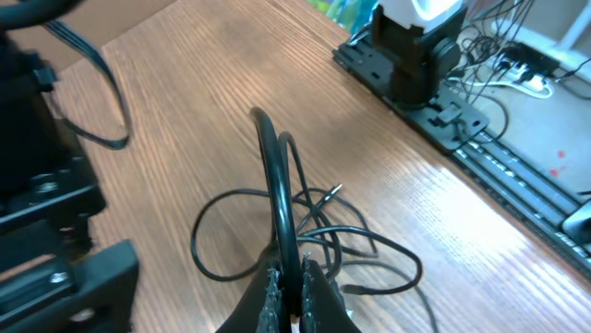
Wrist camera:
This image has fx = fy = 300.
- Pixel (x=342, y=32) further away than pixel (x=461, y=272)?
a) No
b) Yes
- b
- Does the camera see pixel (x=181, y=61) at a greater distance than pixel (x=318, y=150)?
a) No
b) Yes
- b
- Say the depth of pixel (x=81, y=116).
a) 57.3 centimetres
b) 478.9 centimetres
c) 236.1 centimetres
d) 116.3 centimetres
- a
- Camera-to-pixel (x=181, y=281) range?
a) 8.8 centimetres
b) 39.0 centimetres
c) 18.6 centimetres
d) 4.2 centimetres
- b
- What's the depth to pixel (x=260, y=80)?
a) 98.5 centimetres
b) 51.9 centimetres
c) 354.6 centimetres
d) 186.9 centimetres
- b
